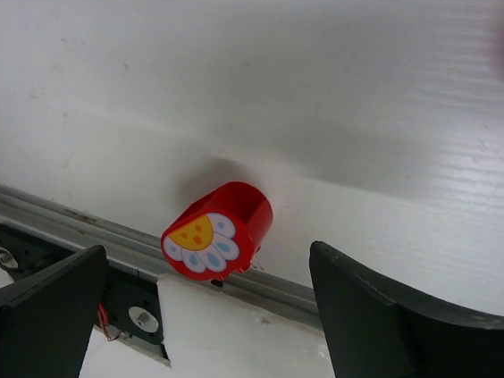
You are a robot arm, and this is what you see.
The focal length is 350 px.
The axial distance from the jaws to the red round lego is 2.4 cm.
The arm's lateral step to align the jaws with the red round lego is 0.2 cm to the right.
